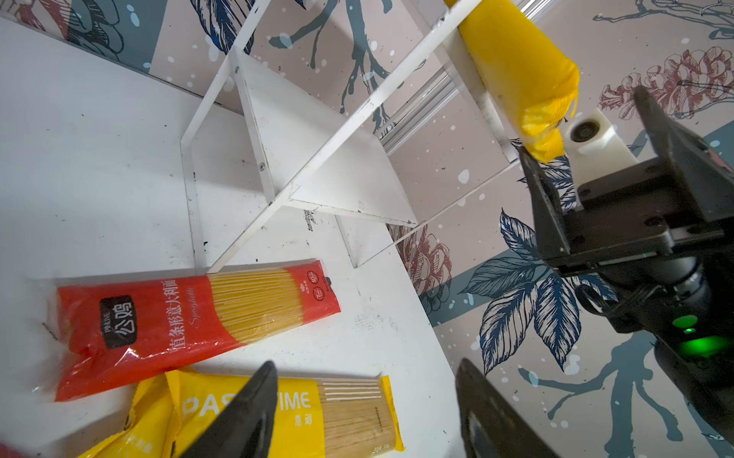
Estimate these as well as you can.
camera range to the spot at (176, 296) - 24.8 cm
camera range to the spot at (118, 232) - 26.7 cm
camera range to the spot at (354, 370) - 39.7 cm
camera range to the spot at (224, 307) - 27.7 cm
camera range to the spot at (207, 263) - 31.5 cm
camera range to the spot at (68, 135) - 27.7 cm
